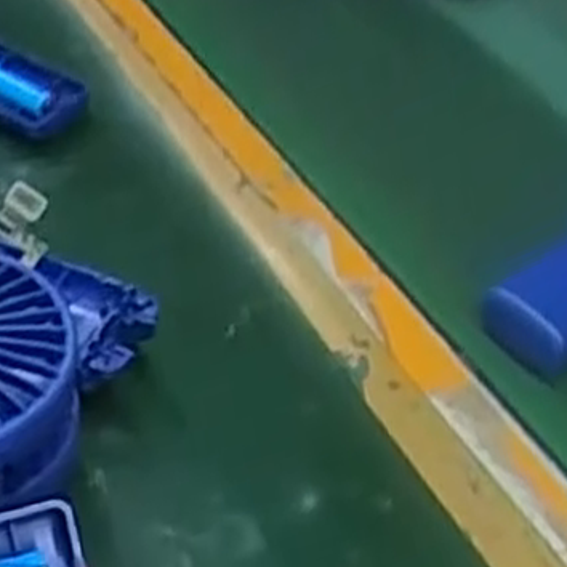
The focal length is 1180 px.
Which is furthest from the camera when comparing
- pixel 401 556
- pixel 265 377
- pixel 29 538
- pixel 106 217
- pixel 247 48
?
pixel 247 48

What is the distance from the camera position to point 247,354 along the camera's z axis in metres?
0.48

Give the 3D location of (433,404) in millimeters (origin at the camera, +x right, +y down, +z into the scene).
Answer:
(59, 48, 470)

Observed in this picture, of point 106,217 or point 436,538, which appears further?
point 106,217

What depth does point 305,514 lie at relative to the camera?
0.42 m

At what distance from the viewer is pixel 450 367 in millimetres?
486

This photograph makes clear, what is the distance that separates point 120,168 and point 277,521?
8.06 inches

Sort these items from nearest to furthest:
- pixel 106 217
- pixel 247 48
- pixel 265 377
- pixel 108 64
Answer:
pixel 265 377, pixel 106 217, pixel 108 64, pixel 247 48

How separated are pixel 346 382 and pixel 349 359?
11 millimetres

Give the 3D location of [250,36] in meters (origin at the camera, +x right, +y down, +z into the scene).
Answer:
(-0.022, -0.167, 0.799)

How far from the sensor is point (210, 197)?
0.54 meters

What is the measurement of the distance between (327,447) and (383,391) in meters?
0.04

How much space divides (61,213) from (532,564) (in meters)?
0.26

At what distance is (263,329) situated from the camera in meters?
0.49

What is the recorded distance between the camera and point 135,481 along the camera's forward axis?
43.4 centimetres

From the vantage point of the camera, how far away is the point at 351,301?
505 millimetres

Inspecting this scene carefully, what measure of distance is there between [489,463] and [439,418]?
0.091 ft

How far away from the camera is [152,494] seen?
0.43 m

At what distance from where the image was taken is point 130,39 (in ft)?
2.10

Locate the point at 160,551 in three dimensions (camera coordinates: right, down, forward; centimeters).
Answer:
(-4.3, 9.3, 40.7)

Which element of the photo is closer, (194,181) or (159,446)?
(159,446)

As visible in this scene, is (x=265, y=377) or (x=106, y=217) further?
(x=106, y=217)

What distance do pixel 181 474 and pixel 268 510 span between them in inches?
1.43
